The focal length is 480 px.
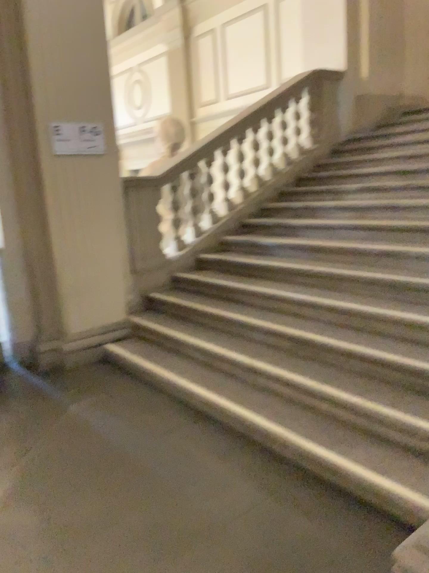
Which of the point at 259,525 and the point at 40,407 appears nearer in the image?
the point at 259,525

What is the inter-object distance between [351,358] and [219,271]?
1.98 m

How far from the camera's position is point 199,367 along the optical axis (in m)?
3.46

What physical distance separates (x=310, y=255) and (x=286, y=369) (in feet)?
4.51

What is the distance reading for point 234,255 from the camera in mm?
4723

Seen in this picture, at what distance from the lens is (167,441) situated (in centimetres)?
271

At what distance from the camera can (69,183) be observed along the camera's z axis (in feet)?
12.6

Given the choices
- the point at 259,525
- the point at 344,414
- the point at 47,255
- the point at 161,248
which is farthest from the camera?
the point at 161,248

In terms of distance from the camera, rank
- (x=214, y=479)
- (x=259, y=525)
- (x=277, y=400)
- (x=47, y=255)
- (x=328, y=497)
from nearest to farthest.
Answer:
(x=259, y=525) → (x=328, y=497) → (x=214, y=479) → (x=277, y=400) → (x=47, y=255)

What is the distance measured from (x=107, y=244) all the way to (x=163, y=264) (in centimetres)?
82

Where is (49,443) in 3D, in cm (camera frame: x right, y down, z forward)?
(-96, 92, 278)

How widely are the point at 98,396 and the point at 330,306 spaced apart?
1749 millimetres

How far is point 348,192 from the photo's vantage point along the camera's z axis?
15.9 feet

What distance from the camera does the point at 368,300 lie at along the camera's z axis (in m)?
3.22

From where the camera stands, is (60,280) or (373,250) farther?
(60,280)

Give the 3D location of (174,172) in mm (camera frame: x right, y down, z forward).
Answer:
(-419, -1143, 4883)

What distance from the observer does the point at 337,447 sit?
230cm

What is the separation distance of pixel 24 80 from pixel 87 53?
0.53m

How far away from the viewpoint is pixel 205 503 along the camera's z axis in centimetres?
216

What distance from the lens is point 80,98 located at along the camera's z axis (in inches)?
150

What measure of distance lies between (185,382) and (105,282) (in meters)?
1.41

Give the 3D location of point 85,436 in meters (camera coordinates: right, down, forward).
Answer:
(-0.77, 0.89, 2.82)

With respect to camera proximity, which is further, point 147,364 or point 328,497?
point 147,364
